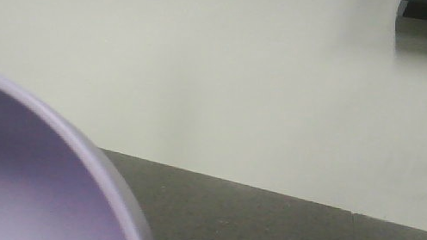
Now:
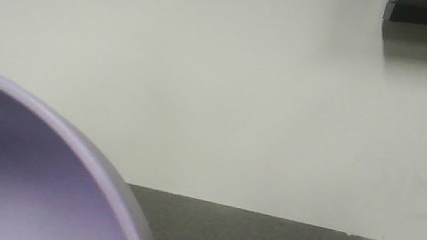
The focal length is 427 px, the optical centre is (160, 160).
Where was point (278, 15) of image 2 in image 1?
[300, 7]
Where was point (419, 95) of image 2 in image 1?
[425, 86]
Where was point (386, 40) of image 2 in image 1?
[398, 35]
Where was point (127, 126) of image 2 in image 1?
[153, 106]
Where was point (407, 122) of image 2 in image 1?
[413, 111]
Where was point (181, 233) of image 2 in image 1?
[200, 204]
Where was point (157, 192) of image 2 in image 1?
[177, 168]
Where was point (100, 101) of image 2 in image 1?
[129, 82]
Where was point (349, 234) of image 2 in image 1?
[353, 212]
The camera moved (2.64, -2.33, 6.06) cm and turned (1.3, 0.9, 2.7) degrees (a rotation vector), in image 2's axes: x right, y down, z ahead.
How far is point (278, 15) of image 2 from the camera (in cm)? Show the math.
Match in image 1: (300, 7)
Lens distortion: small
Without the rotation = (300, 7) rotated by (-1.3, -0.9, -2.7) degrees = (285, 12)
Shift in x = 285 - 278 = 7 px, too small to triangulate
Estimated depth ≈ 57.5 cm
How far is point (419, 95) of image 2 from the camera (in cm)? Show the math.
Match in image 1: (425, 86)
Lens distortion: small
Without the rotation = (425, 86) rotated by (-1.3, -0.9, -2.7) degrees = (411, 85)
Shift in y = 85 - 95 = -10 px
Pixels from centre = 85 - 160 = -75 px
Depth = (focal length · move down - pixels from centre · move ahead) / shift = (427 · (-2.33) - (-75) · 6.06) / (-10) = (-994.91 - (-454.5)) / (-10) = -540.41 / (-10) = 54.0 cm
